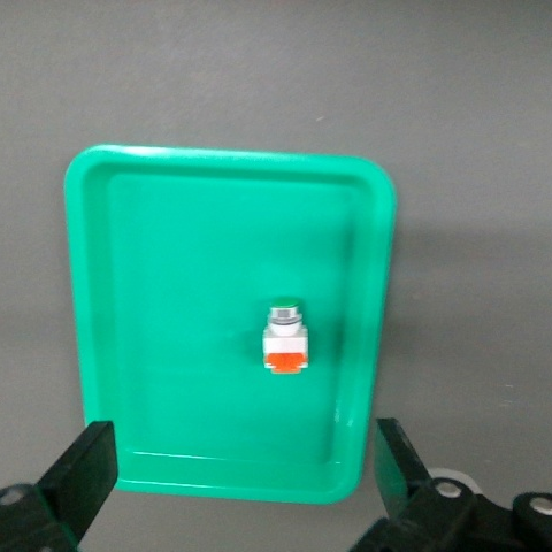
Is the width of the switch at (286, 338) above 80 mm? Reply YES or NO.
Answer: NO
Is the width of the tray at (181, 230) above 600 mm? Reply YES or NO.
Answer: NO
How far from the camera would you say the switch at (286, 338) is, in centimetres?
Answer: ~38.2 cm
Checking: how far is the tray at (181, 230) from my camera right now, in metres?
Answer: ~0.387 m
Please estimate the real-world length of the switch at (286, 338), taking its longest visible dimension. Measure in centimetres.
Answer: ~6.0 cm
